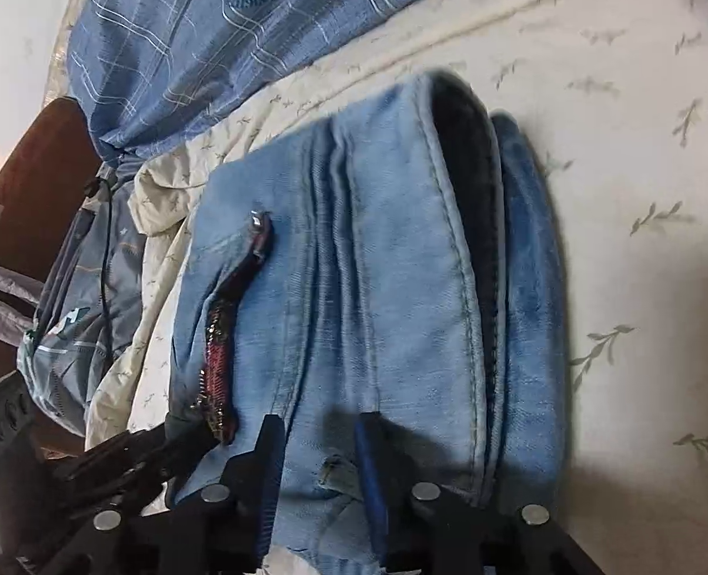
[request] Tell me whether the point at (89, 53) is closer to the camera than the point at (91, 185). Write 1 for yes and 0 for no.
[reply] 1
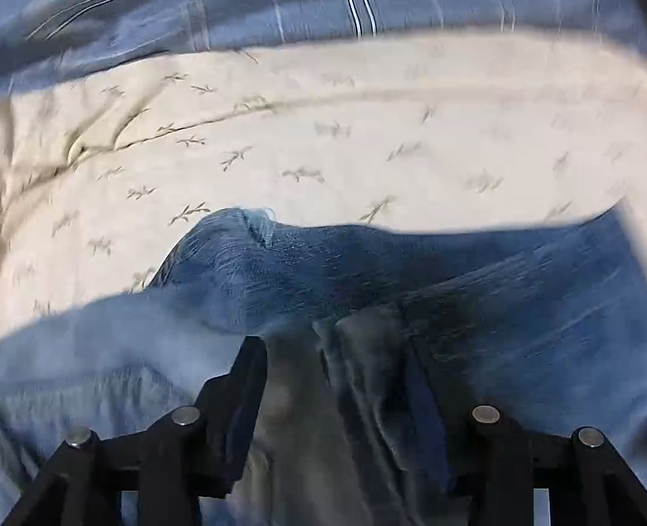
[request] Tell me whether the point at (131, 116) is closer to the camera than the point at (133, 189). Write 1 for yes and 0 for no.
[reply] 0
